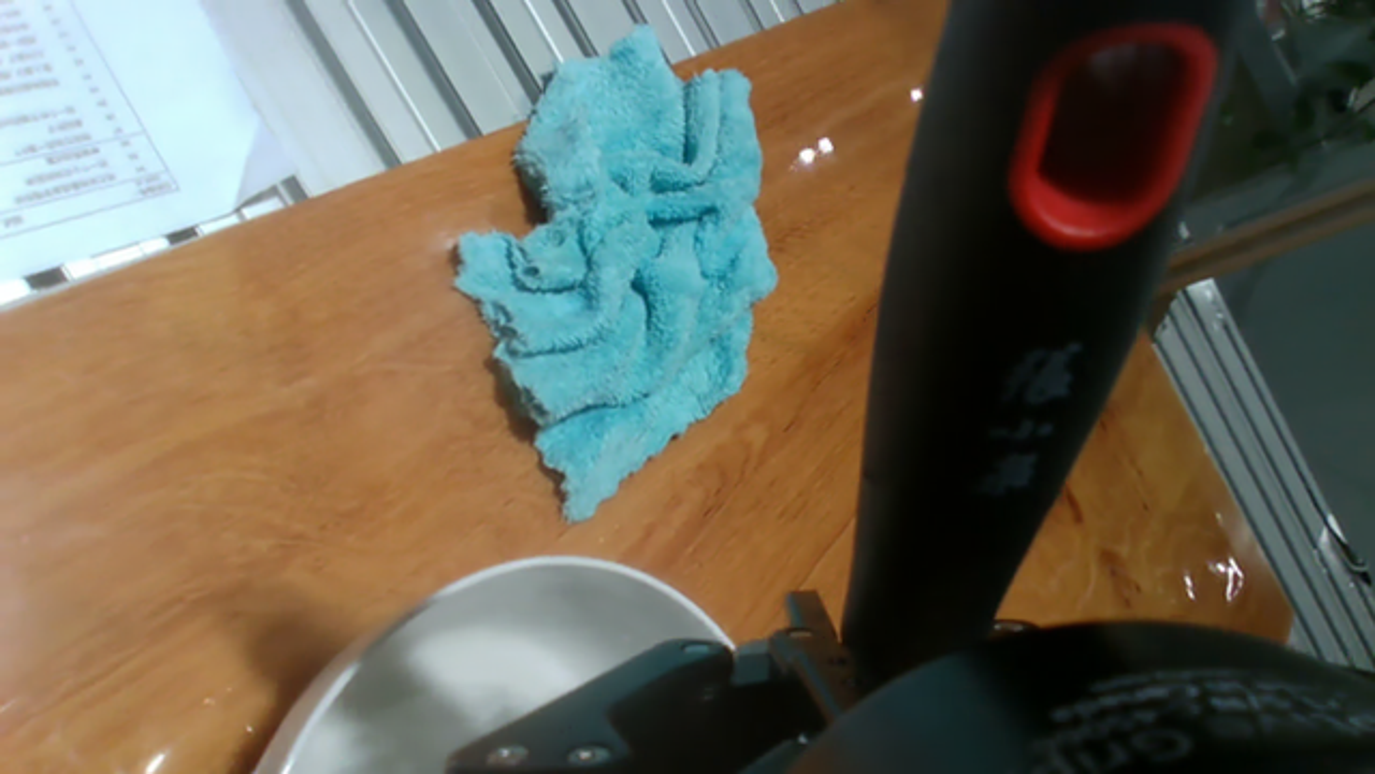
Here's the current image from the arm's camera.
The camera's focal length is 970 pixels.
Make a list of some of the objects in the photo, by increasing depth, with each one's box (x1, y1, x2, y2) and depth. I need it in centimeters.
1. white printed paper: [0, 0, 290, 282], 34.3 cm
2. white bowl: [256, 557, 730, 774], 34.7 cm
3. turquoise cloth: [455, 28, 776, 520], 42.7 cm

